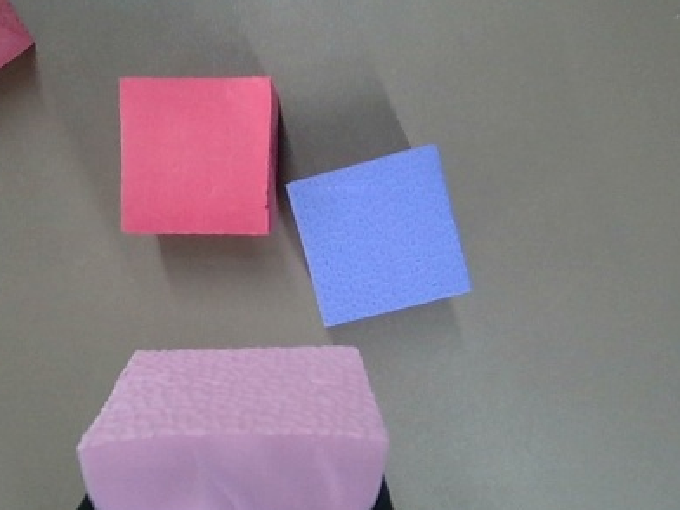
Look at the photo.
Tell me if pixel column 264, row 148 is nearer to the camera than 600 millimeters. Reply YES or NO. YES
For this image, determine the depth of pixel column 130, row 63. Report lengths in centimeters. 31.5 centimeters
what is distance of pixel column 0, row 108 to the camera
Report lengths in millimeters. 314 millimeters
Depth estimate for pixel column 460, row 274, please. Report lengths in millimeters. 272 millimeters
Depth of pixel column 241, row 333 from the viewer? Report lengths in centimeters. 33.1 centimeters
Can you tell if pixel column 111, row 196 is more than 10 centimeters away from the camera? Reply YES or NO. YES
